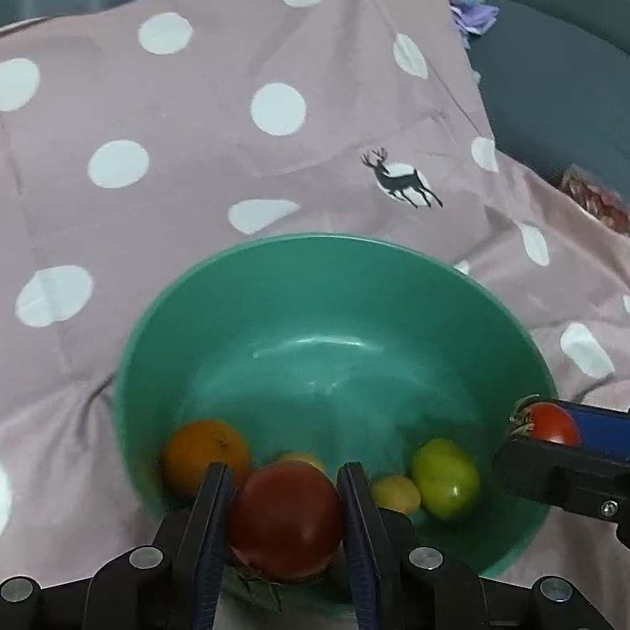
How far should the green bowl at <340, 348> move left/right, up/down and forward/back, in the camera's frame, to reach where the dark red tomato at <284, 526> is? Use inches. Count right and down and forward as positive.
(-1.4, 1.8, -7.3)
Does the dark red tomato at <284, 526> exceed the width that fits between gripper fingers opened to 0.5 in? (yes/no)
Yes
